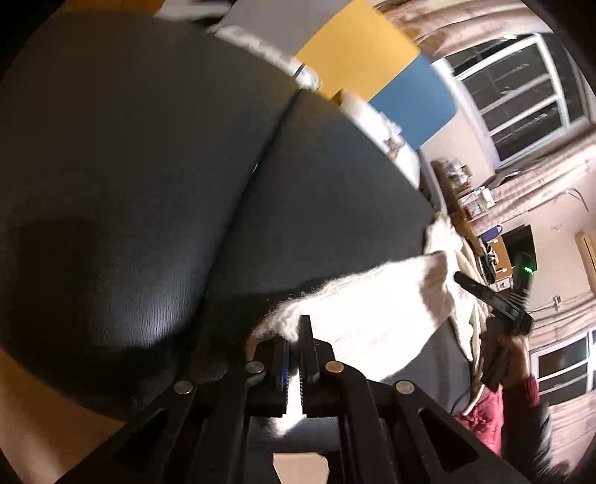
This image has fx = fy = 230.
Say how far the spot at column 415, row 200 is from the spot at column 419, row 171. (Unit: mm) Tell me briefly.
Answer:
Best guess: 607 mm.
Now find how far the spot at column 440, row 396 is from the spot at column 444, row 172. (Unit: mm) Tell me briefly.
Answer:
Close to 1402 mm.
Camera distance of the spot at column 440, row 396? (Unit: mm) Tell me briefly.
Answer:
About 276 mm.
